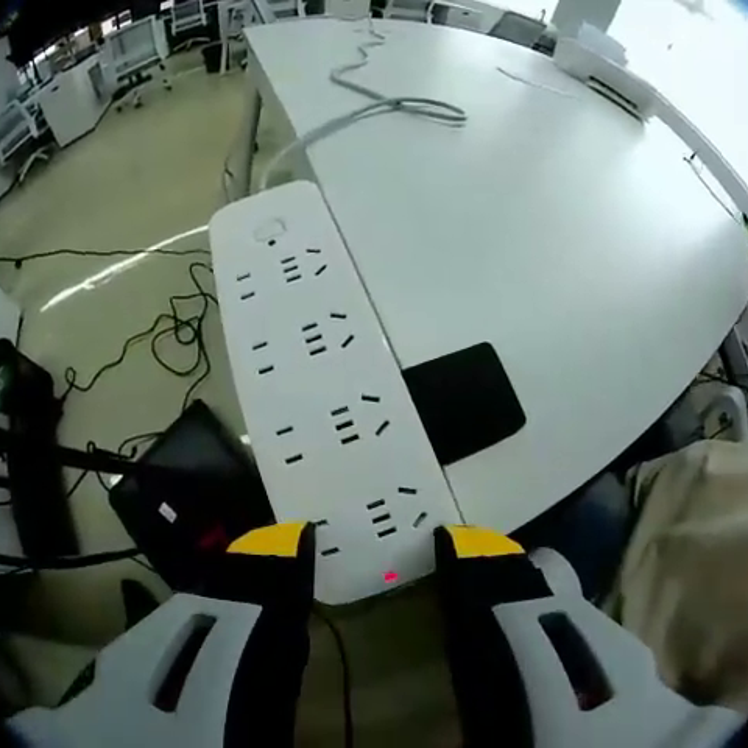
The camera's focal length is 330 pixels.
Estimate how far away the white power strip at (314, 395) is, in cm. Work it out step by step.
Physical span ≈ 7.2 cm
Edge pixels: (246, 424), (395, 361)
Span in the image = sqrt((395 - 246)^2 + (424 - 361)^2) = 162 px
Depth = focal length * physical span / span in the image = 330 * 7.2 / 162 = 14.7 cm
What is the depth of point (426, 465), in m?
0.131
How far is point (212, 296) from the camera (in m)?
0.968
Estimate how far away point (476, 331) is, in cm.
17.0
